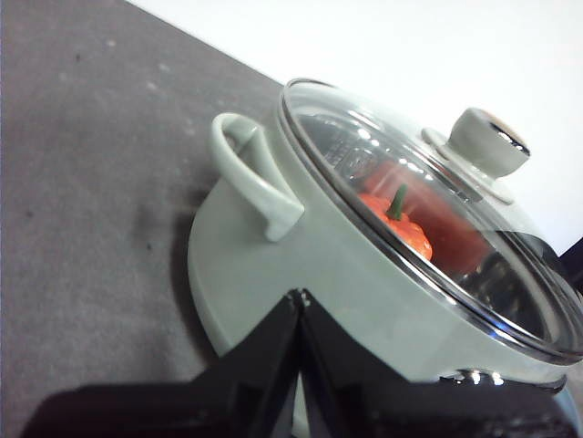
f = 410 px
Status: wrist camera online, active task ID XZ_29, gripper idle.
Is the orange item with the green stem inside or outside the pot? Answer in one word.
Inside
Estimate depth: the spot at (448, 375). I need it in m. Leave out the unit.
0.190
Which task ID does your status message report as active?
The active task ID is XZ_29.
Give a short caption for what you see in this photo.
Covered pot with an orange vegetable inside
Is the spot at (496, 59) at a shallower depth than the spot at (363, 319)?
no
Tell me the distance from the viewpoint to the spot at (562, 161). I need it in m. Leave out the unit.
1.136
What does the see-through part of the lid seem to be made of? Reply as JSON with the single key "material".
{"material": "glass"}
